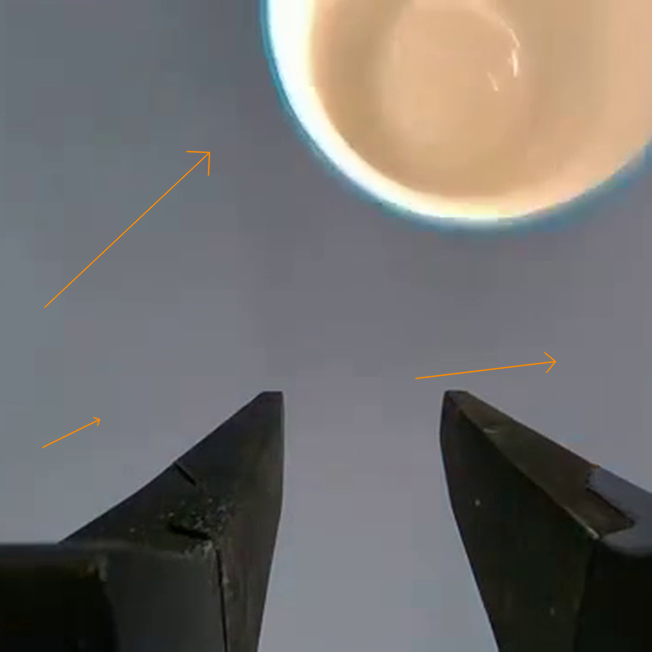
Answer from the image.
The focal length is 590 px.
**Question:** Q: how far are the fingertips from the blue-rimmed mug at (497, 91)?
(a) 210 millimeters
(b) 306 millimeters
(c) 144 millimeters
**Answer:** (c)

